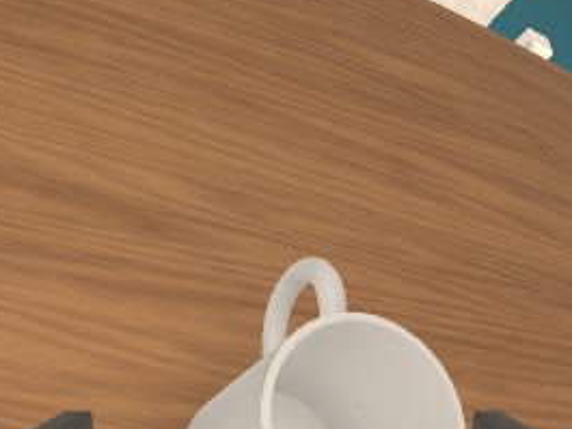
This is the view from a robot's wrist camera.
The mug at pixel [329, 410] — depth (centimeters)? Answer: 27.5
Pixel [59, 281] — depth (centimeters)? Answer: 26.9
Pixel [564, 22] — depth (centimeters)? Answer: 230.6
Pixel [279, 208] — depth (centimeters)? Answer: 34.1
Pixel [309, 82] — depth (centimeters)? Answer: 40.2
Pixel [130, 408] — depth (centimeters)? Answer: 25.4
